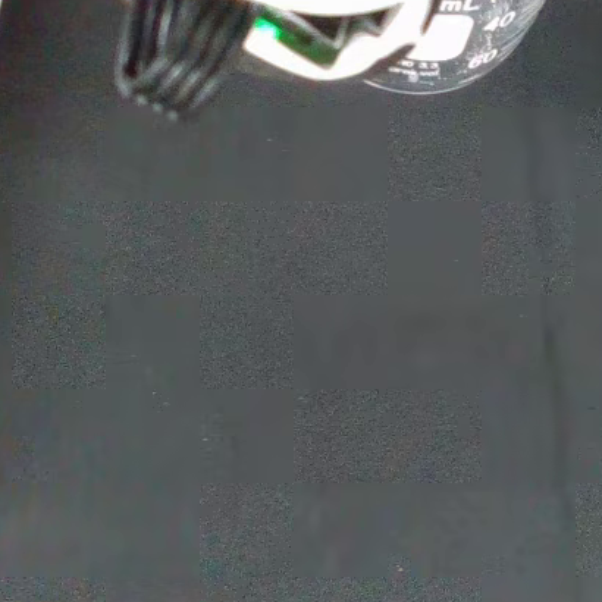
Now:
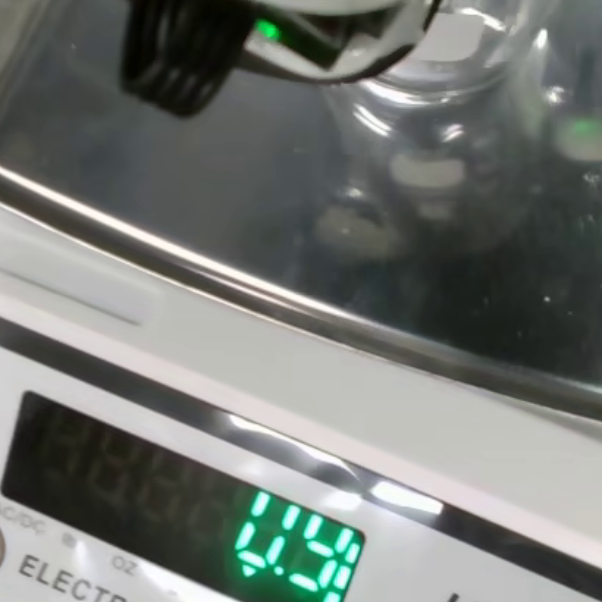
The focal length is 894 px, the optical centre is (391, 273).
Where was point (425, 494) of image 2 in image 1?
out of view
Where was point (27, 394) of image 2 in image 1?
out of view
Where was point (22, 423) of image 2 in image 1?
out of view
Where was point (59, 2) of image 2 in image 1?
out of view
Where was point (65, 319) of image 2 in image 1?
out of view
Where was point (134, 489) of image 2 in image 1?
out of view
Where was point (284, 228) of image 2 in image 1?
out of view
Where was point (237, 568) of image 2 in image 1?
out of view
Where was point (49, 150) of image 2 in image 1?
out of view
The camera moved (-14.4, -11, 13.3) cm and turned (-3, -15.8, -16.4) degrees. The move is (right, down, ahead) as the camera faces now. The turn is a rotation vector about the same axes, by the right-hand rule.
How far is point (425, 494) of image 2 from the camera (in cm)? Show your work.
Match in image 1: out of view, so can't triangulate
Depth by eye ≈ 17.5 cm
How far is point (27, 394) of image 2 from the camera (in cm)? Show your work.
Match in image 1: out of view, so can't triangulate
Depth by eye ≈ 18.8 cm
